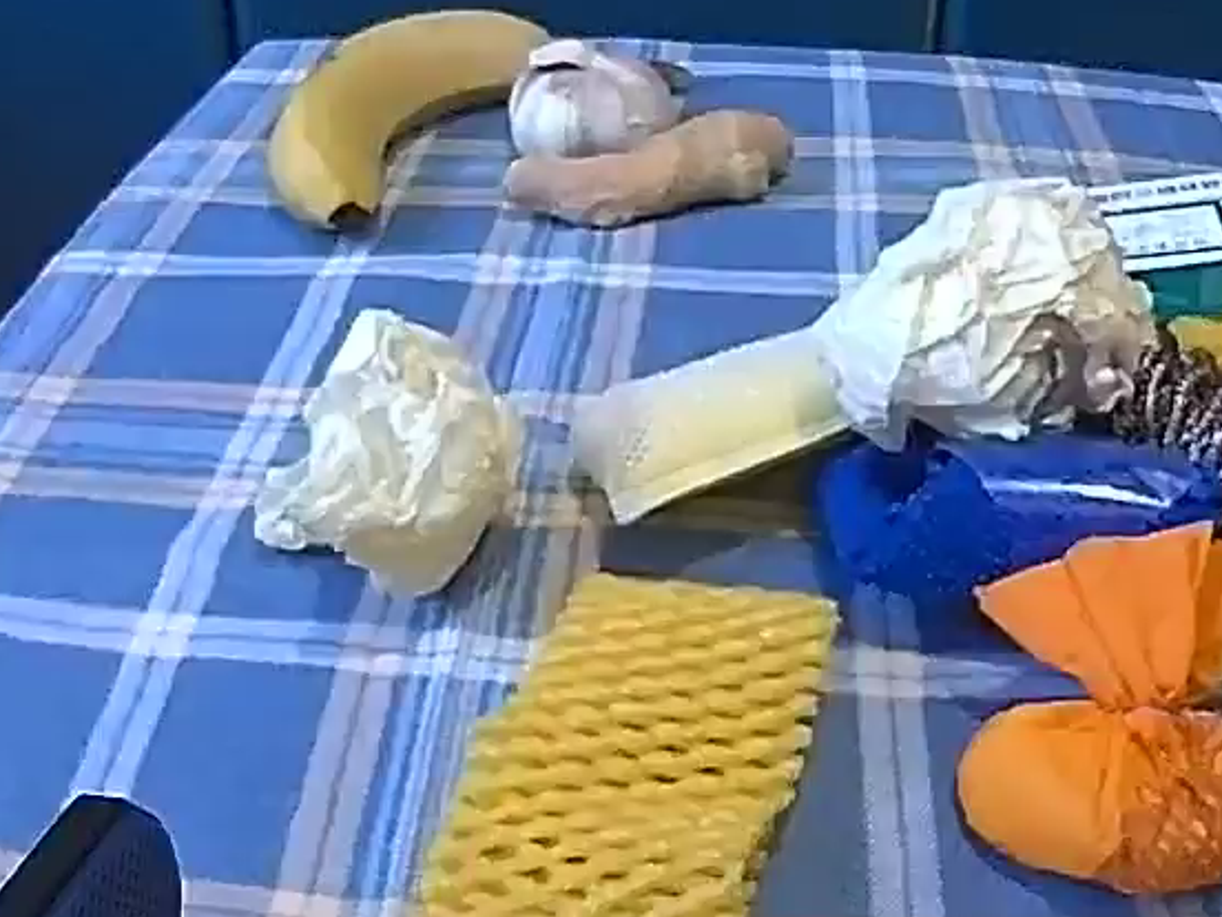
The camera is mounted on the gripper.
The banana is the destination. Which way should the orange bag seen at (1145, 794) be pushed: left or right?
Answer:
Left.
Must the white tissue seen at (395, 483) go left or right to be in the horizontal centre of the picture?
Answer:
Right.
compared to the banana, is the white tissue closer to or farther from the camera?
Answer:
Closer.
